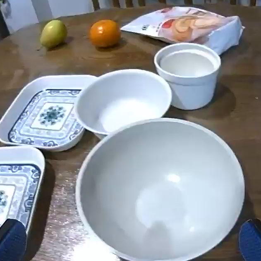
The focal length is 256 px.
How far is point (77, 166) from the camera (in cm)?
30.2
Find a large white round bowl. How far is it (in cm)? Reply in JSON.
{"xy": [159, 191], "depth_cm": 25.8}
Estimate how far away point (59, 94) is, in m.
0.393
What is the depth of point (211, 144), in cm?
23.0
